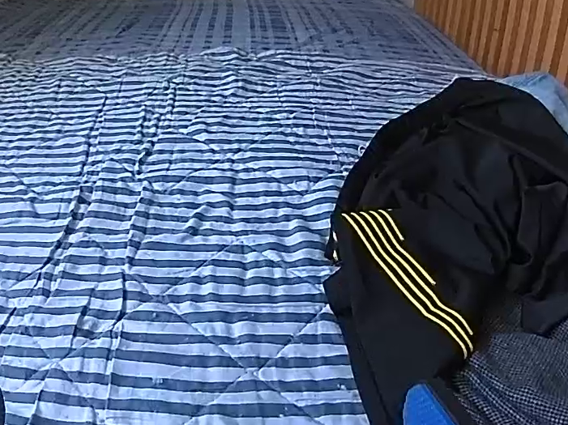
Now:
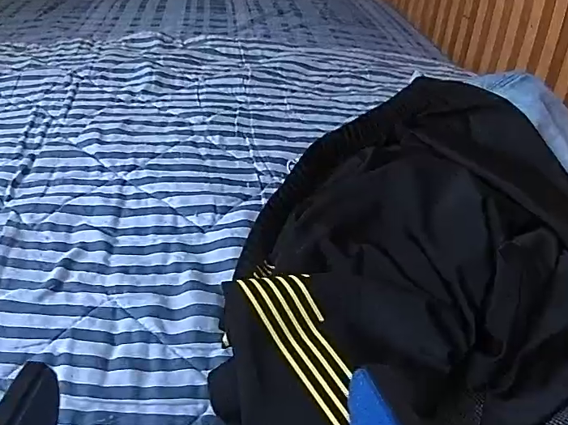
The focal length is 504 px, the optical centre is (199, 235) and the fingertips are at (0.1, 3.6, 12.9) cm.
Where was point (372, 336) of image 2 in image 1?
[438, 249]
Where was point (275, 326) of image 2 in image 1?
[371, 244]
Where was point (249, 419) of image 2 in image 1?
[358, 311]
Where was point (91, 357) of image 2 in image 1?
[230, 277]
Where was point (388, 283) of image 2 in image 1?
[446, 215]
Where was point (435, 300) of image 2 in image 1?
[480, 225]
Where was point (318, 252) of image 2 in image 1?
[394, 197]
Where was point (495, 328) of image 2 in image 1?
[524, 244]
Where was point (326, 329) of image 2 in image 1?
[406, 245]
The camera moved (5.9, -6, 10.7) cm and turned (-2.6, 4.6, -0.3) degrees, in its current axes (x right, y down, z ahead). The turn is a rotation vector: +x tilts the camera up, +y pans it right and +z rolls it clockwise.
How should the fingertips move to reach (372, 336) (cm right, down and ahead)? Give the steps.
In image 1: (438, 249)
Lens distortion: noticeable, but triangulation still works here
Without the rotation = (438, 249) rotated by (2.6, -4.6, 0.3) degrees = (390, 227)
Parallax in y = 227 - 336 = -109 px
Pixels from centre = 227 - 235 = -8 px
Depth = (focal length · move down - pixels from centre · move ahead) / parallax = (504 · (-6) - (-8) · 10.7) / (-109) = (-3024 - (-85.6)) / (-109) = -2938.4 / (-109) = 27.0 cm
Right of the camera ≈ 9.8 cm
Down from the camera ≈ 5.7 cm
From the fingertips = (right, down, depth) - fingertips = (9.8, 5.7, 27.0) - (0.1, 3.6, 12.9) = (9.7, 2.1, 14.1) cm
Between the fingers? no
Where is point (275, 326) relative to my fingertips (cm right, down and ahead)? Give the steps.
In image 1: (371, 244)
Lens distortion: small
Without the rotation = (371, 244) rotated by (2.6, -4.6, 0.3) degrees = (327, 222)
Parallax in y = 222 - 326 = -104 px
Pixels from centre = 222 - 235 = -13 px
Depth = (focal length · move down - pixels from centre · move ahead) / parallax = (504 · (-6) - (-13) · 10.7) / (-104) = (-3024 - (-139.1)) / (-104) = -2884.9 / (-104) = 27.7 cm
Right of the camera ≈ 4.3 cm
Down from the camera ≈ 5.1 cm
From the fingertips = (right, down, depth) - fingertips = (4.3, 5.1, 27.7) - (0.1, 3.6, 12.9) = (4.2, 1.5, 14.8) cm
Between the fingers? no
